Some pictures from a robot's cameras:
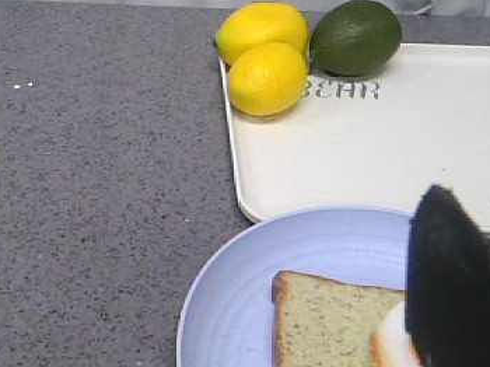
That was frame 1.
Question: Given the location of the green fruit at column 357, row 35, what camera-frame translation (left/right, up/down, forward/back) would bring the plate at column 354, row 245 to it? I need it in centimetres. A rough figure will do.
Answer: right: 4, then up: 15, then forward: 17

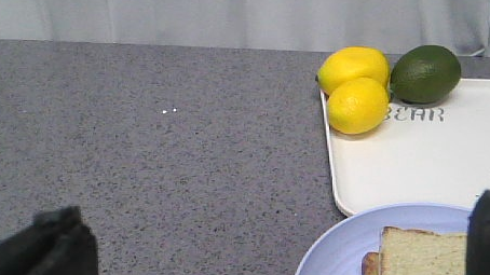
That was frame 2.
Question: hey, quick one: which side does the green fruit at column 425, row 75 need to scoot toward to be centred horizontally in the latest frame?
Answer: left

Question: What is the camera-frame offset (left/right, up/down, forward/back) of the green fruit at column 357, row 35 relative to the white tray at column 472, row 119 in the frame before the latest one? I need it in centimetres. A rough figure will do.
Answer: left: 9, then up: 7, then forward: 1

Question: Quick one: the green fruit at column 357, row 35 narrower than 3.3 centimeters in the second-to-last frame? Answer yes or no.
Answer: no

